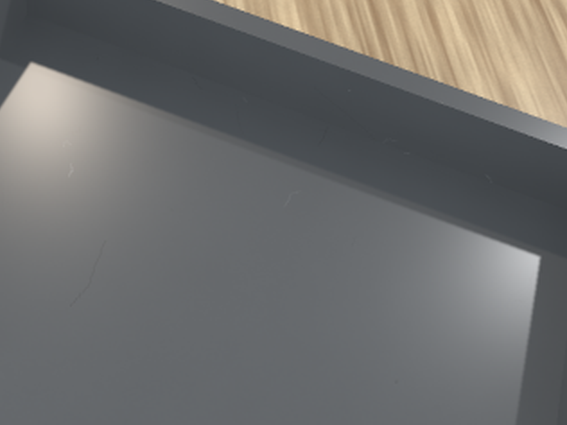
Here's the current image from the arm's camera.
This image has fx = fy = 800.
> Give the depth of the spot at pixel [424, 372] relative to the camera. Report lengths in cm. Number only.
17.8
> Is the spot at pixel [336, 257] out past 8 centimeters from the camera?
yep
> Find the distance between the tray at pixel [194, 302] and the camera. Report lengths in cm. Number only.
17.6
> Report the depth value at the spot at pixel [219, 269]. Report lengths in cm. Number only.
18.2
